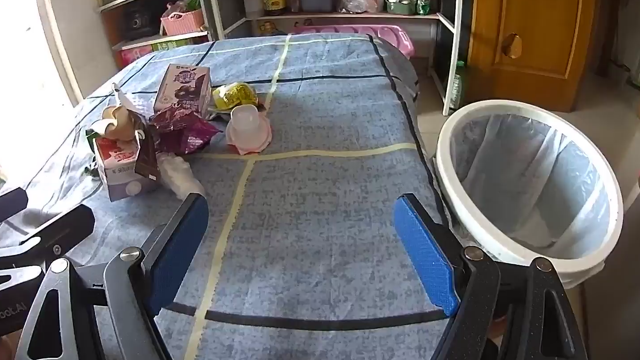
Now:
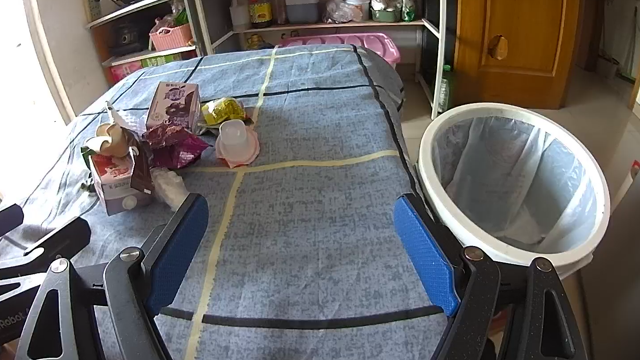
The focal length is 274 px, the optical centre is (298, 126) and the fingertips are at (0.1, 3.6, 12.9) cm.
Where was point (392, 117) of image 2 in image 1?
[409, 109]
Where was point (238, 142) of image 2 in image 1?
[250, 128]
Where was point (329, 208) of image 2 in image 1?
[344, 201]
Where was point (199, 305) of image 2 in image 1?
[202, 300]
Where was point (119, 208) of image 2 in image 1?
[122, 194]
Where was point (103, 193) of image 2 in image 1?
[106, 178]
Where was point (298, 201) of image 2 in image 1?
[311, 192]
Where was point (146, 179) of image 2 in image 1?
[151, 164]
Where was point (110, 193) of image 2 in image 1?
[113, 178]
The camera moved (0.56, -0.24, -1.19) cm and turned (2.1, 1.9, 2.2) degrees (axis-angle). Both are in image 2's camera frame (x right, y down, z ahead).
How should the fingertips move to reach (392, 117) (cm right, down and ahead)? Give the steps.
Match in image 1: (409, 109)
Lens distortion: small
With the camera's turn undone = (409, 109) rotated by (-2.1, -1.9, -2.2) degrees = (398, 115)
Disparity in x = 398 - 392 = 6 px, too small to triangulate
Estimated depth ≈ 31.4 cm
Right of the camera ≈ 11.2 cm
Down from the camera ≈ -1.1 cm
From the fingertips = (right, down, depth) - fingertips = (11.2, -1.1, 31.4) - (0.1, 3.6, 12.9) = (11.1, -4.7, 18.5) cm
Would the fingertips close on that exact spot? no
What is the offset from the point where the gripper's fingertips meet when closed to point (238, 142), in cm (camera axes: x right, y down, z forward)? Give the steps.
Match in image 1: (250, 128)
Lens distortion: small
With the camera's turn undone = (250, 128) rotated by (-2.1, -1.9, -2.2) degrees = (241, 140)
Disparity in x = 241 - 238 = 3 px, too small to triangulate
Estimated depth ≈ 27.1 cm
Right of the camera ≈ -6.1 cm
Down from the camera ≈ 1.6 cm
From the fingertips = (right, down, depth) - fingertips = (-6.1, 1.6, 27.1) - (0.1, 3.6, 12.9) = (-6.2, -2.0, 14.2) cm
Would the fingertips close on that exact spot? no
